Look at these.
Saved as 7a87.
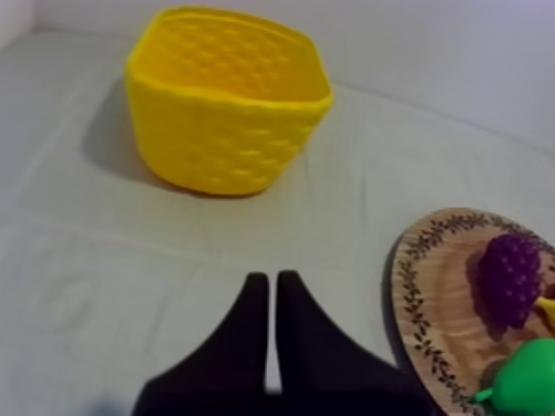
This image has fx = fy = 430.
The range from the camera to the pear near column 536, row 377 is 28cm.
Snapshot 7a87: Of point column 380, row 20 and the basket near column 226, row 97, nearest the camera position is the basket near column 226, row 97.
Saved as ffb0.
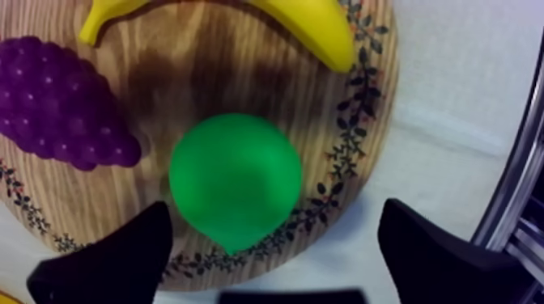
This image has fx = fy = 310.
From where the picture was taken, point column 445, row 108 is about 20cm away.
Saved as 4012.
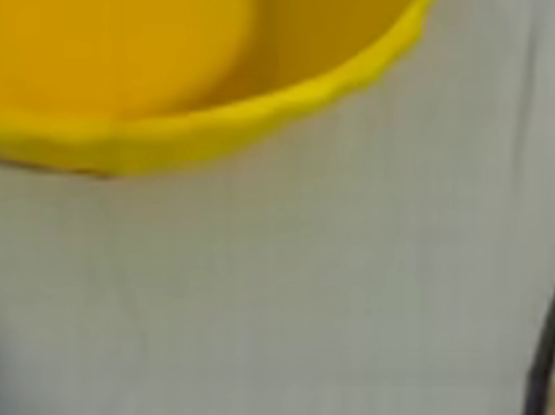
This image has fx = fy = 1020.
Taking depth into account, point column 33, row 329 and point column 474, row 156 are 20cm apart.
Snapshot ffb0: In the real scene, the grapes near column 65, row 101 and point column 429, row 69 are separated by 23cm, point to point.
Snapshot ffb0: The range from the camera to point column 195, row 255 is 22cm.
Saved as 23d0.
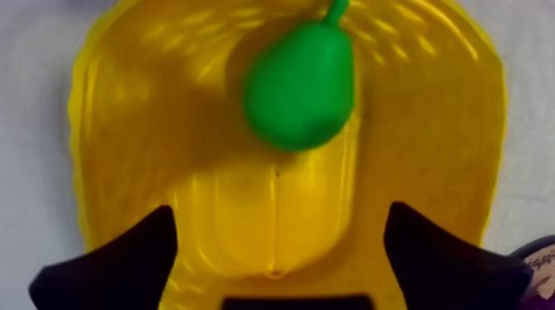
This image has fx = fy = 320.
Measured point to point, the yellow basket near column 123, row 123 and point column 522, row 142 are 34cm apart.
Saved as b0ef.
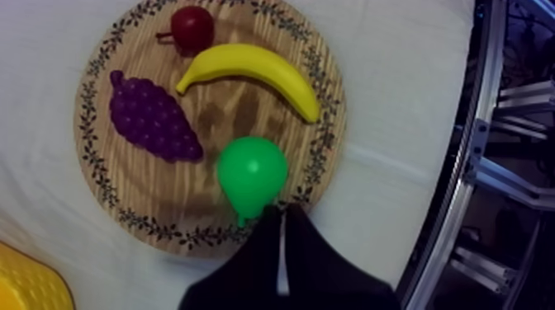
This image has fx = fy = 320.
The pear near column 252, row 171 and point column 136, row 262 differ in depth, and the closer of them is the pear near column 252, row 171.
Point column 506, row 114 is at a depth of 36cm.
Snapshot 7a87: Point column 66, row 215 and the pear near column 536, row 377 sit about 43cm from each other.
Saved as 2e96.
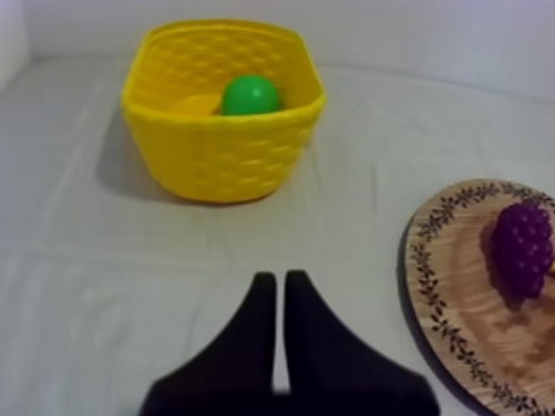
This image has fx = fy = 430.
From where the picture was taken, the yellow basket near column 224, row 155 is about 39cm away.
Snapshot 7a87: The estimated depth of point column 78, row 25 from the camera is 64cm.
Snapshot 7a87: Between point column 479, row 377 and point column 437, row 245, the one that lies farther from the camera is point column 437, row 245.
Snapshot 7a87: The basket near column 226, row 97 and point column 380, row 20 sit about 42cm from each other.
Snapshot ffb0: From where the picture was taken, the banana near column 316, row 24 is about 15cm away.
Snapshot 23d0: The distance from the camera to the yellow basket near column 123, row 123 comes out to 14cm.
